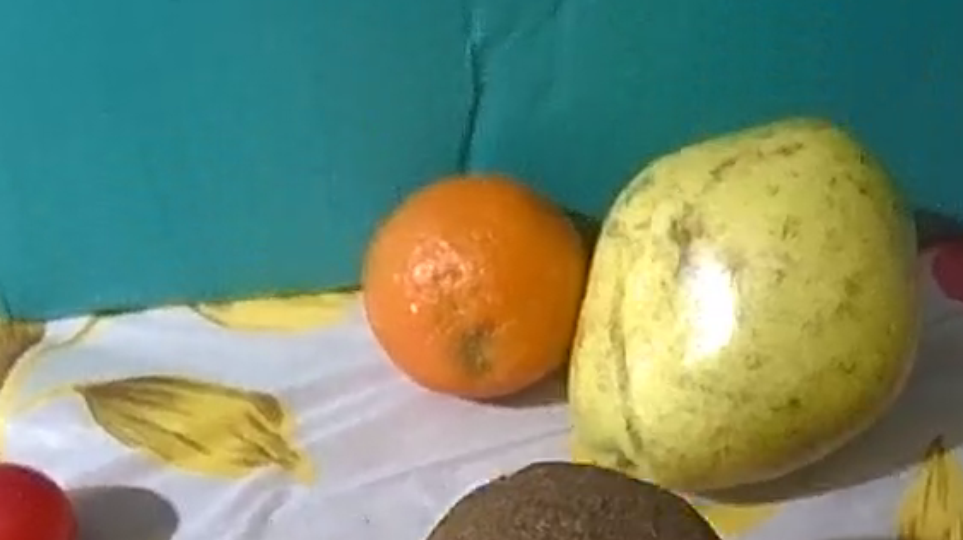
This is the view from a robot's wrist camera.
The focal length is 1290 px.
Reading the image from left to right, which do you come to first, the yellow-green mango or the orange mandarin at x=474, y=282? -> The orange mandarin.
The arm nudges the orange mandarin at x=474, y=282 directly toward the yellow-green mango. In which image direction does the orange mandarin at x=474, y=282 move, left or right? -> Right.
